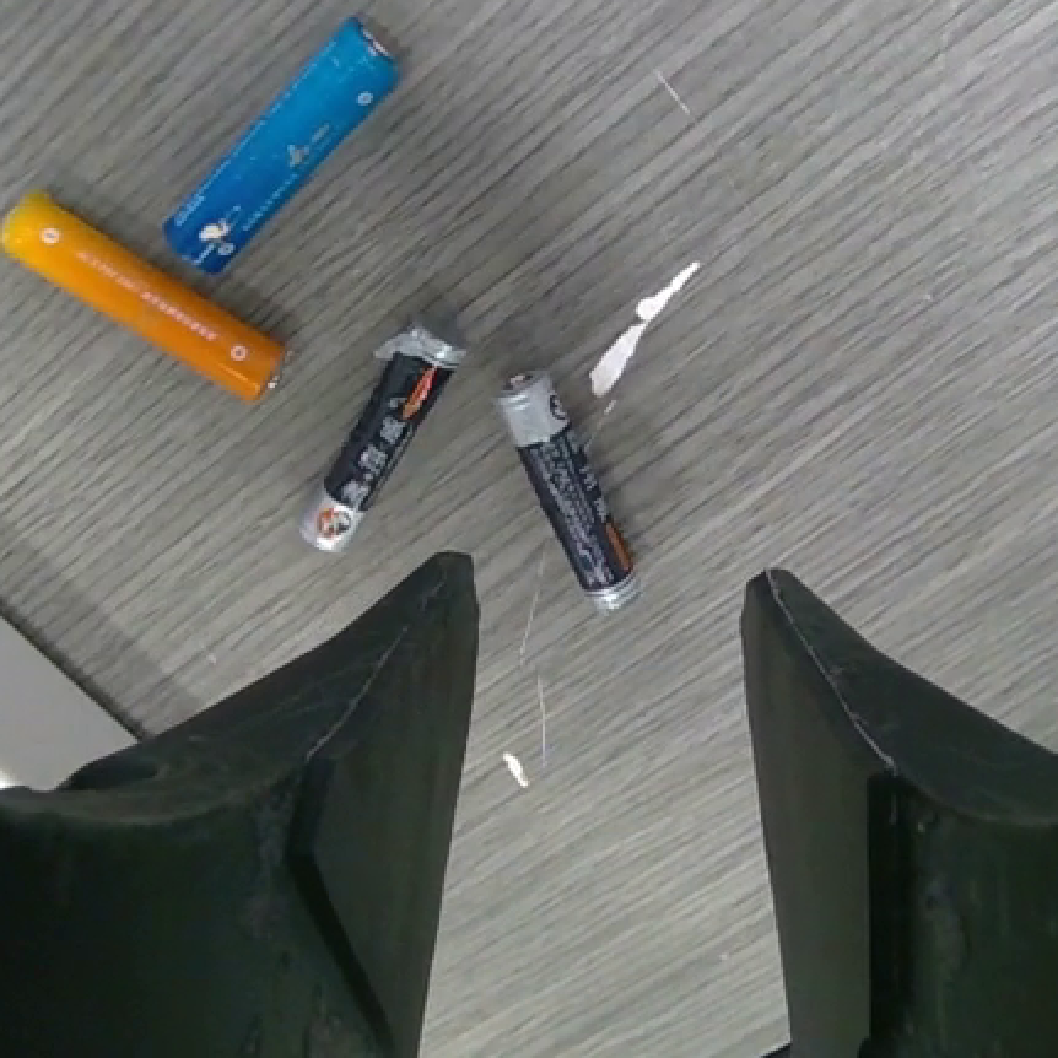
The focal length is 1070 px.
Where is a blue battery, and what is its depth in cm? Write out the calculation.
Location: (344, 82)
Opposite edges: (186, 258), (384, 37)
Apparent size = √((384 − 186)² + (258 − 37)²) = 297 px
Real size ≈ 4.4 cm
Depth = focal length × real size / apparent size = 1070 × 4.4 / 297 = 15.9 cm
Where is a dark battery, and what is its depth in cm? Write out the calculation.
Location: (556, 462)
Opposite edges: (515, 376), (622, 608)
Apparent size = √((622 − 515)² + (608 − 376)²) = 255 px
Real size ≈ 4.3 cm
Depth = focal length × real size / apparent size = 1070 × 4.3 / 255 = 18.0 cm
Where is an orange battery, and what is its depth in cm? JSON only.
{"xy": [55, 246], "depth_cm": 15.5}
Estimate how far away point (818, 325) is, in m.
0.171
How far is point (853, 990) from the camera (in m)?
0.085
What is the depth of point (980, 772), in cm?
7.8
